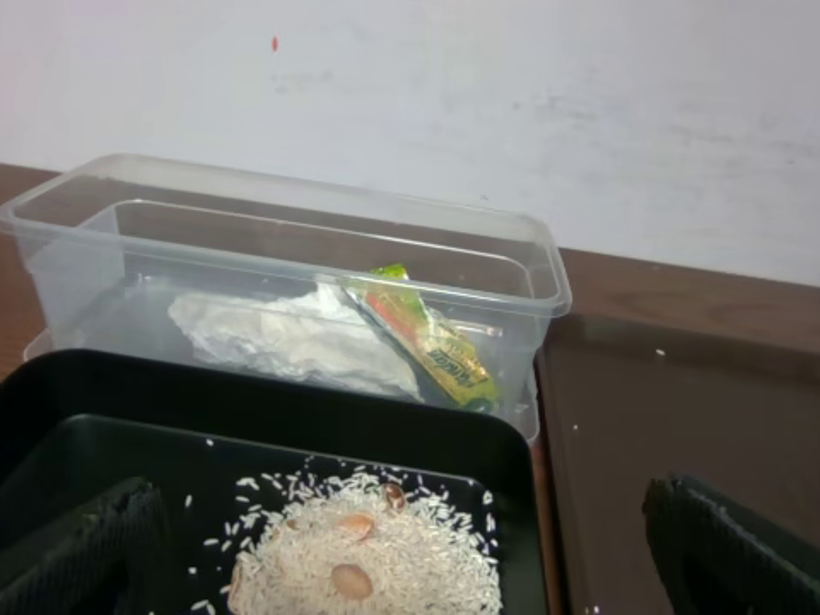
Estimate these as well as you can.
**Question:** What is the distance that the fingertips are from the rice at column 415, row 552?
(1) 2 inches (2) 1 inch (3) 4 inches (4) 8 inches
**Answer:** 4

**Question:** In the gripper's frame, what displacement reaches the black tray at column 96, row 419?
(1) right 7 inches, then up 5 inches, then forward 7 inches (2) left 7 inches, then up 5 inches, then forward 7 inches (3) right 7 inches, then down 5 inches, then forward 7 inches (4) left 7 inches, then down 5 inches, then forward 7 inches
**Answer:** 4

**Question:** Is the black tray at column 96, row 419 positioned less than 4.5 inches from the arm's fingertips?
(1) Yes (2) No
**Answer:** 2

